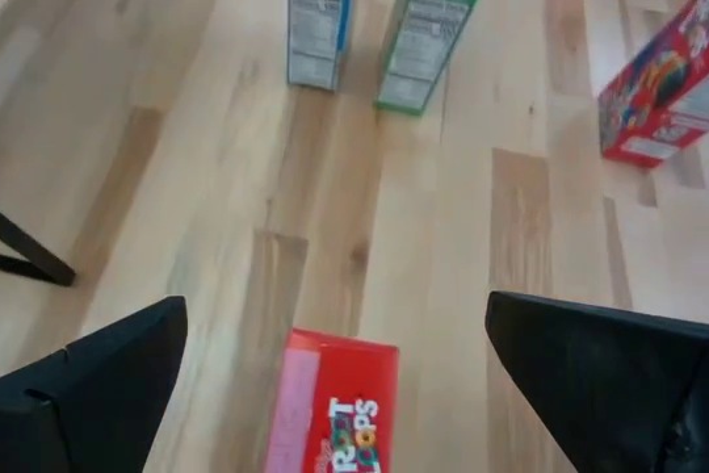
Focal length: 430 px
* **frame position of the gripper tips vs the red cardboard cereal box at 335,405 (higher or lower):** higher
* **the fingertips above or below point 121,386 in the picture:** above
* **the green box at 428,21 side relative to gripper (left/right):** right
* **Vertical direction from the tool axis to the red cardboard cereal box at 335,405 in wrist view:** down
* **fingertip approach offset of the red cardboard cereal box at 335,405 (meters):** 0.039
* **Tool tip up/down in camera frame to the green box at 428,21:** up
